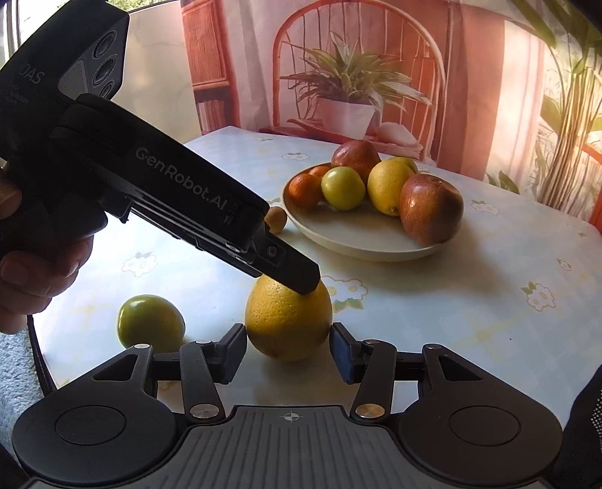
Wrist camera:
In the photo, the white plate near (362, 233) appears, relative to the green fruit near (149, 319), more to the right.
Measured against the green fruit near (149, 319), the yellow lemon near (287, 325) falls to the right in the image.
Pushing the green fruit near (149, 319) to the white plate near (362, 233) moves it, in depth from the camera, farther
